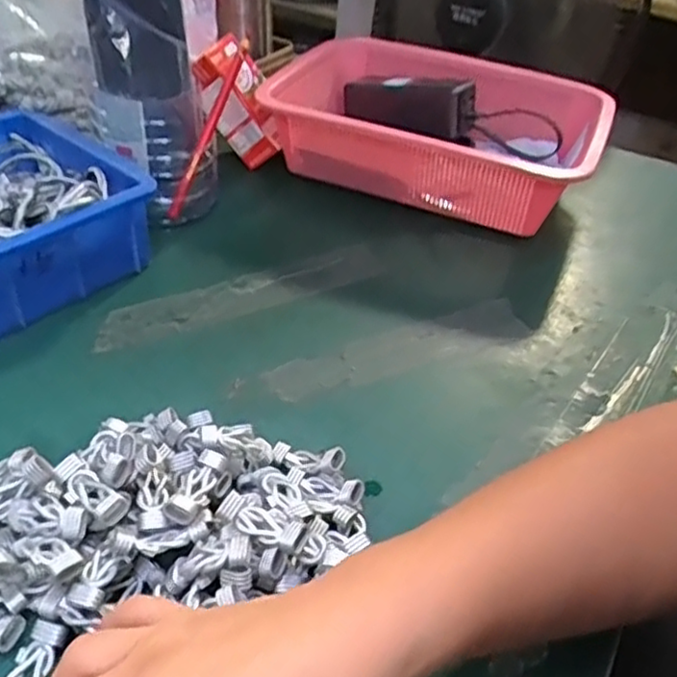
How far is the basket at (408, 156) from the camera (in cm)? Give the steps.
Opposite edges: (263, 83), (592, 175)
Actual span ≈ 33.2 cm
Apparent span = √((592 − 263)² + (175 − 83)²) = 342 px
Focal length ≈ 680 px
Distance = focal length × actual span ÷ apparent span = 680 × 33.2 ÷ 342 = 66.0 cm
